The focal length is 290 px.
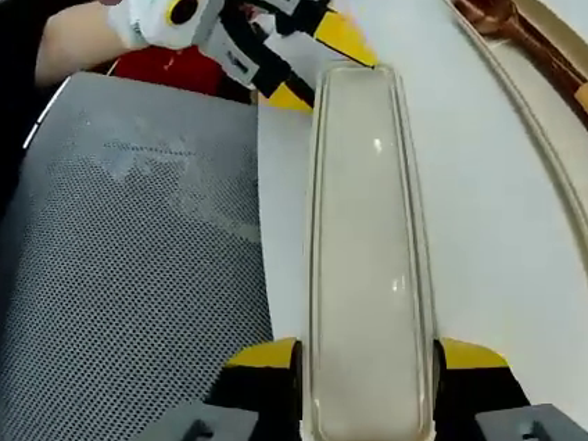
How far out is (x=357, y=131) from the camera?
0.543 ft

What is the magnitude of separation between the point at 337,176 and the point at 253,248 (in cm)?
12.9

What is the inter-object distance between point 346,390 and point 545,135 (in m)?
0.145

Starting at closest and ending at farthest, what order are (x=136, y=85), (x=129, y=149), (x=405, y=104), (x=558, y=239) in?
(x=558, y=239), (x=405, y=104), (x=129, y=149), (x=136, y=85)

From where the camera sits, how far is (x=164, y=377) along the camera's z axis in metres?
0.181

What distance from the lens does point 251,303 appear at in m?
0.234

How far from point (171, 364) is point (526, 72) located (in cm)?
30.0

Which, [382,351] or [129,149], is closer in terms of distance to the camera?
[382,351]

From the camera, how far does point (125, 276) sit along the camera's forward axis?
0.202 metres

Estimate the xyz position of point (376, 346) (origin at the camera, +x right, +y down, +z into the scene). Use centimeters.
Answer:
(3.2, 5.3, 11.2)

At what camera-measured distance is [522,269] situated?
94 millimetres

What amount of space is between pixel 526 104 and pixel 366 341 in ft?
0.455

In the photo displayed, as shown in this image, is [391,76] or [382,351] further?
[391,76]

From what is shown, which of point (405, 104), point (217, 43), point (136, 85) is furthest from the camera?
point (136, 85)

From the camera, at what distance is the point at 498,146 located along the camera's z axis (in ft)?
0.380

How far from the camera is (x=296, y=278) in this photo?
199 mm

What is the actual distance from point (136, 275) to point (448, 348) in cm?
21.6

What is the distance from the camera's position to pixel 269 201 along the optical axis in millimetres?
253

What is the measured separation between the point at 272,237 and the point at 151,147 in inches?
6.00

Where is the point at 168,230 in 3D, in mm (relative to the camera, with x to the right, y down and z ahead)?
(-107, 9, 232)

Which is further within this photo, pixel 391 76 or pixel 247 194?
pixel 247 194

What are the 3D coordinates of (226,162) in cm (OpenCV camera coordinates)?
(-7.0, -5.7, 29.2)

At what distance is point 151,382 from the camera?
17.6 cm
